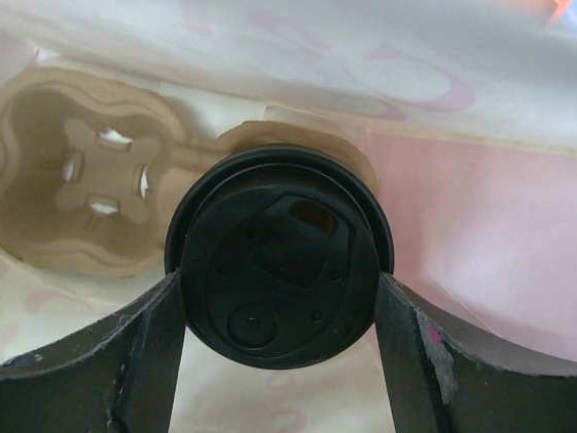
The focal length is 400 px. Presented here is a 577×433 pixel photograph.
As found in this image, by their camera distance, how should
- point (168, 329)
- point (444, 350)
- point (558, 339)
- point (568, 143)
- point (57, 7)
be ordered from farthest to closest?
point (568, 143) → point (558, 339) → point (57, 7) → point (168, 329) → point (444, 350)

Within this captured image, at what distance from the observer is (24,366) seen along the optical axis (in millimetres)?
67

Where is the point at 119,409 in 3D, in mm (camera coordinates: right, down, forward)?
(-37, 42, 84)

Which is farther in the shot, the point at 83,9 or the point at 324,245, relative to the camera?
the point at 83,9

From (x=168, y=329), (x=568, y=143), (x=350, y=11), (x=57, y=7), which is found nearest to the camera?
(x=168, y=329)

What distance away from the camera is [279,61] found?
269 millimetres

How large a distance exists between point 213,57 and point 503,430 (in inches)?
9.95

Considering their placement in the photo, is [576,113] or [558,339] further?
[576,113]

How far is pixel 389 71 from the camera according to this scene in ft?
0.956

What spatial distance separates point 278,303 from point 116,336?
7.2 cm

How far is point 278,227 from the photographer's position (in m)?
0.142

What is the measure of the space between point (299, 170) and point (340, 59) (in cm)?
16.4

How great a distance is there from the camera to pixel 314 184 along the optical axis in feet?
0.463

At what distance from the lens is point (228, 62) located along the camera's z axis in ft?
0.858

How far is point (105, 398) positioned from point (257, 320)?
0.077 meters

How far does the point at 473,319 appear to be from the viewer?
0.313 m

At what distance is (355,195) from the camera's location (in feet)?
0.489

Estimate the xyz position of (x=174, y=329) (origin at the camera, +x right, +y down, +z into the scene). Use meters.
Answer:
(-0.037, 0.036, 0.127)

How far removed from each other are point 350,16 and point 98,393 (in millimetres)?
276

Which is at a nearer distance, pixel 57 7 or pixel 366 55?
pixel 57 7

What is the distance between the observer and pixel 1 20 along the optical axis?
22.4cm

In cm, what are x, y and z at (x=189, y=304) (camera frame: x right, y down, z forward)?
(-3.7, 3.3, 14.8)

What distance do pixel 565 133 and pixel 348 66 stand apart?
9.35 inches
